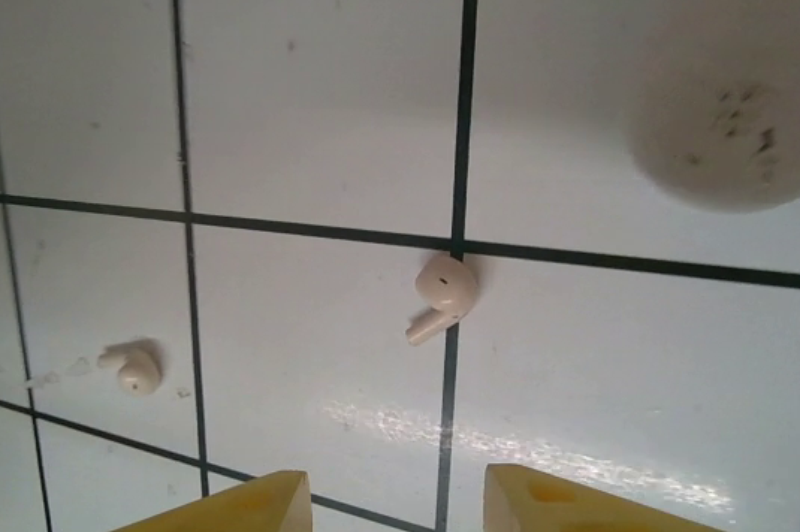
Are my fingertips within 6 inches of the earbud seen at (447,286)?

yes

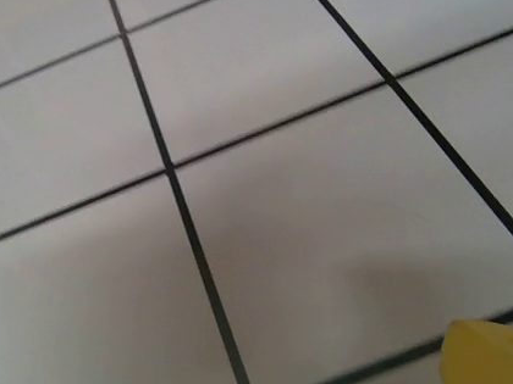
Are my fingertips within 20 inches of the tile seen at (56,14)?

yes

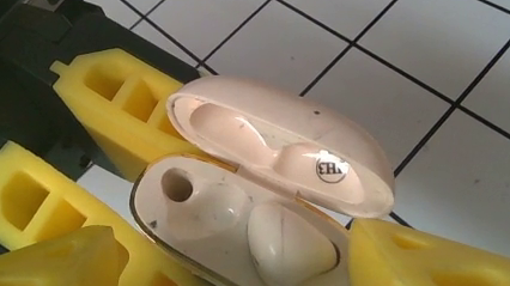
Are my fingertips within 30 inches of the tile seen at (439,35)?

yes

